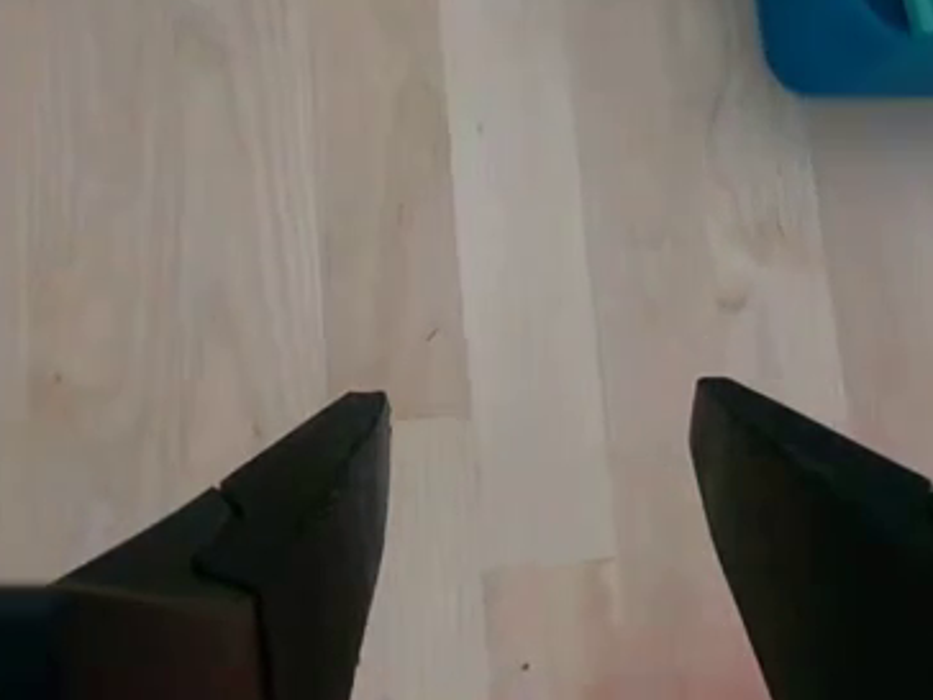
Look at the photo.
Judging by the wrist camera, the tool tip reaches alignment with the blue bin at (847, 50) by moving up.
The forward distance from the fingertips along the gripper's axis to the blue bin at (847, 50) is 19 cm.
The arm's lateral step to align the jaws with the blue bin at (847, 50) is 12 cm to the right.
